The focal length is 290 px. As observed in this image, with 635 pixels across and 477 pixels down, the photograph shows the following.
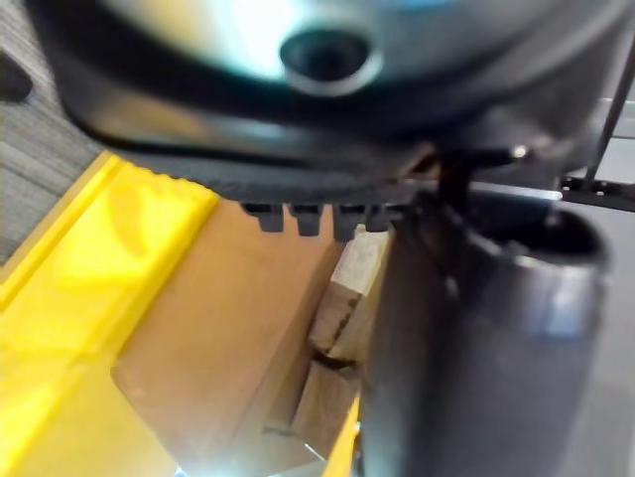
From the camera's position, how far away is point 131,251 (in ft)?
1.593

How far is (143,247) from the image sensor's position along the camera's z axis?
49.7 centimetres

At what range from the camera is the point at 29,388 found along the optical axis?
42.2 cm

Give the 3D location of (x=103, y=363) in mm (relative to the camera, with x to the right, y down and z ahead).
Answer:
(-382, 182, 501)

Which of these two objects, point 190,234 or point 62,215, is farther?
point 190,234

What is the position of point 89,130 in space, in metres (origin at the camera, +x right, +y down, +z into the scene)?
(-0.044, -0.023, 0.054)

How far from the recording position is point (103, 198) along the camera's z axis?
16.91 inches

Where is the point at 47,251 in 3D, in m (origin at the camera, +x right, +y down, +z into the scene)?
(-0.380, -0.005, 0.396)

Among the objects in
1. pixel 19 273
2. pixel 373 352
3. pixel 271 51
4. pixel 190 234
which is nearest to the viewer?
pixel 271 51

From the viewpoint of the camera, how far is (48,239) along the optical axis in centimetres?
39.3

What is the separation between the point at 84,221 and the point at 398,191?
0.511 meters

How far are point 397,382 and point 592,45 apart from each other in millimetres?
65

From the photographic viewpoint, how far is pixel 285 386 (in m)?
0.397

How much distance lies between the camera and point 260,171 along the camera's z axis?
6.1 cm

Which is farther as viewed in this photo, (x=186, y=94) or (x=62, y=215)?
(x=62, y=215)

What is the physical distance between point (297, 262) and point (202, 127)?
1.246 ft

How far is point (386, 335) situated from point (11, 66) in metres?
0.721

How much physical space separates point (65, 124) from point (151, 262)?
30.3 centimetres

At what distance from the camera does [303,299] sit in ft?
1.326

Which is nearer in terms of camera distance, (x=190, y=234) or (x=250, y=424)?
(x=250, y=424)

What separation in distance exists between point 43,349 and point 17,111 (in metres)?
0.391

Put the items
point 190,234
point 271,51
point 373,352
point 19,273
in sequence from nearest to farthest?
point 271,51, point 373,352, point 19,273, point 190,234

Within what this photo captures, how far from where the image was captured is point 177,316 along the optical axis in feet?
1.615
